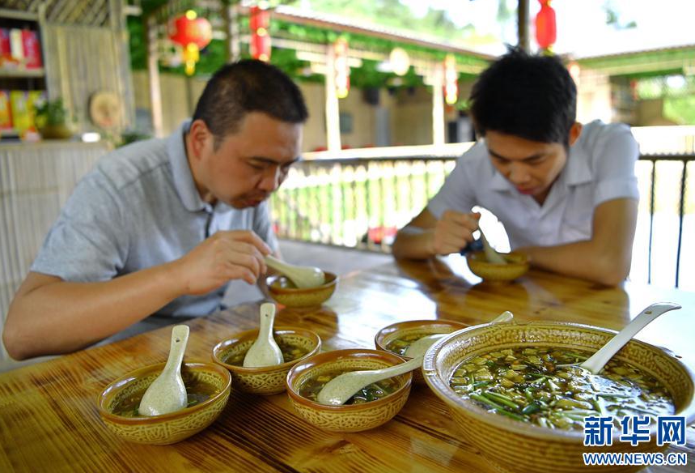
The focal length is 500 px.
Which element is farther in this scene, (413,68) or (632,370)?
(413,68)

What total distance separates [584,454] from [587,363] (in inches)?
11.4

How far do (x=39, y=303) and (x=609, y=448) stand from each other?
1258 millimetres

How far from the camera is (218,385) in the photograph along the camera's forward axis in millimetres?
872

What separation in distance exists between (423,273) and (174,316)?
2.87 ft

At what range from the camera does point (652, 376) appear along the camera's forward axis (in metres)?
0.75

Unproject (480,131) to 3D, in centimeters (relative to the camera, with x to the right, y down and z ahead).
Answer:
(48, -38, 178)

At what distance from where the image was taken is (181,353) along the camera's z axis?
35.4 inches

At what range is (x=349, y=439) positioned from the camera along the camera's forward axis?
0.77m

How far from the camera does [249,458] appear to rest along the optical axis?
74 centimetres

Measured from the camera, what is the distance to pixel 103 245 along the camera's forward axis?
4.68 feet

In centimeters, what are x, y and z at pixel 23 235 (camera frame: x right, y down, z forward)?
(-227, -1, 347)

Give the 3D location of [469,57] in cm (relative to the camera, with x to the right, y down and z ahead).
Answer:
(273, -400, 1106)

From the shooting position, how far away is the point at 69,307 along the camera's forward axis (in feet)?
3.98

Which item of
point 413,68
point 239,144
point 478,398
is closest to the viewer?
point 478,398

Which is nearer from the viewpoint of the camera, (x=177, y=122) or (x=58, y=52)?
(x=58, y=52)

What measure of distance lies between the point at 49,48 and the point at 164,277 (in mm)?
5209

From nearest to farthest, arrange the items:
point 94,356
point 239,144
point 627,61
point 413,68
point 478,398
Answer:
1. point 478,398
2. point 94,356
3. point 239,144
4. point 627,61
5. point 413,68

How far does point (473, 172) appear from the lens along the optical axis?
84.9 inches

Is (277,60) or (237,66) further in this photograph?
(277,60)

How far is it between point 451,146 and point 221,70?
10127mm

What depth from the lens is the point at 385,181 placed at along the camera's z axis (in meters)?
6.04

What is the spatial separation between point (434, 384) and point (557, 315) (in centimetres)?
79
